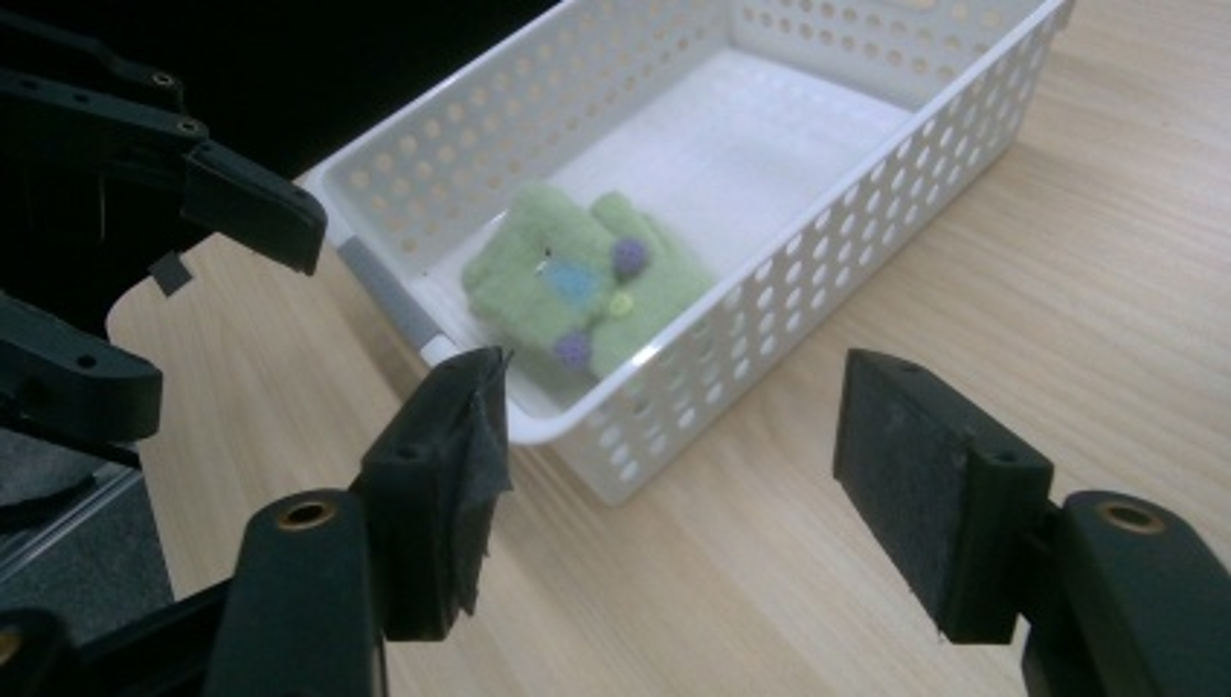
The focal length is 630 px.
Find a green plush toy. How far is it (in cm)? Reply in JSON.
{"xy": [582, 280], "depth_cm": 26.4}
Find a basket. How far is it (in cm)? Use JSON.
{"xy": [794, 123], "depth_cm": 35.5}
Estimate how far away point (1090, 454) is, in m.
0.216
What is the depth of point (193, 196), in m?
0.183
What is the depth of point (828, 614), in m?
0.210
